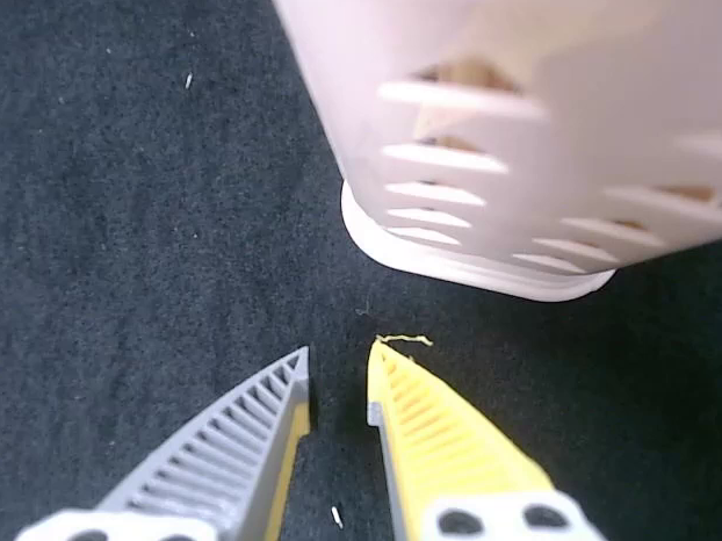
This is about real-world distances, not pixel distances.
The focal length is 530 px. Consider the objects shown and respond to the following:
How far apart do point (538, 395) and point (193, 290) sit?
0.317 ft

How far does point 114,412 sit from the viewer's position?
14.8 cm

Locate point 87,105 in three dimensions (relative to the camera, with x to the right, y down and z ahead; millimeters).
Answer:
(-82, -50, 157)

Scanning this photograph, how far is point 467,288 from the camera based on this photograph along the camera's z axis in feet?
0.46

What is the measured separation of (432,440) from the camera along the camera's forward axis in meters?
0.09

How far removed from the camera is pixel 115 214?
0.501 ft

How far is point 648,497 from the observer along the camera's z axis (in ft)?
0.43

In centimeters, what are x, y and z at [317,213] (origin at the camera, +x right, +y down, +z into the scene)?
(-1.2, -1.6, 14.7)

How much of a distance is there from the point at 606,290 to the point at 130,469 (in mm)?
136

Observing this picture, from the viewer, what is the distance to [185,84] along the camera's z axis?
155 millimetres

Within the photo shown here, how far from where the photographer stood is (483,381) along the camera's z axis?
0.453ft

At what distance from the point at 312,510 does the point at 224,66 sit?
0.415ft

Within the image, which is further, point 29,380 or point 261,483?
point 29,380

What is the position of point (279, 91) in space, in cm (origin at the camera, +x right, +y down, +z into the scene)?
(-2.4, -5.2, 15.2)

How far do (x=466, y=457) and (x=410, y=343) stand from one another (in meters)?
0.05

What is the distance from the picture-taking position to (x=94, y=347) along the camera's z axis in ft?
0.49

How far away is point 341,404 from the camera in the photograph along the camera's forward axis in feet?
0.47

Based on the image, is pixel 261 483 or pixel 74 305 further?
pixel 74 305

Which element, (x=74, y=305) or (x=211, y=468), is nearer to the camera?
(x=211, y=468)

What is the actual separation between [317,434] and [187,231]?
0.07 m
